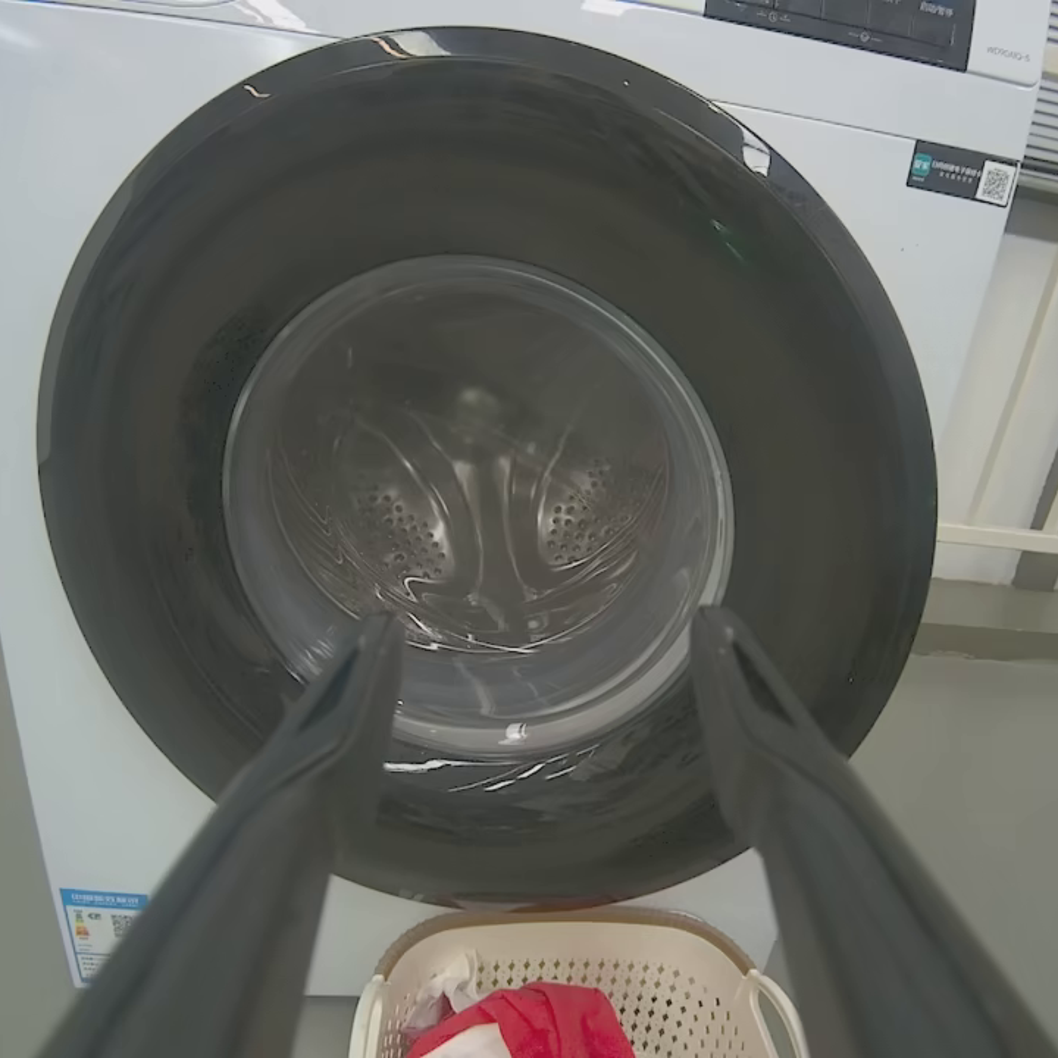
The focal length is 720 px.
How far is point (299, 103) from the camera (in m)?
0.34
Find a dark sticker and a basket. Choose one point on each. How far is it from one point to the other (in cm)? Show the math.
Dark sticker: pixel (966, 174), depth ≈ 40.5 cm
Basket: pixel (685, 986), depth ≈ 61.3 cm
Difference in the image plane ≈ 60.6 cm
Depth difference = 61.3 - 40.5 = 20.8 cm
Distance = sqrt(difference in the image plane^2 + depth difference^2) = sqrt(60.6^2 + 20.8^2) = 64.1 cm
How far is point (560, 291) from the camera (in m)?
0.43
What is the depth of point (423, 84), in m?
0.34
